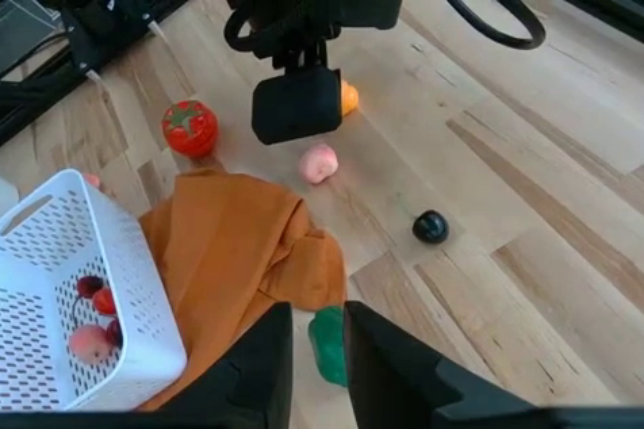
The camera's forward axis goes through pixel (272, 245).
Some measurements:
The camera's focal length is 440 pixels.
In centimeters, what are the coordinates of the red cherry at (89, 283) in a camera-aligned frame (x right, y down, z forward) whose origin is the gripper's fingertip point? -> (-18.8, 1.8, 29.6)
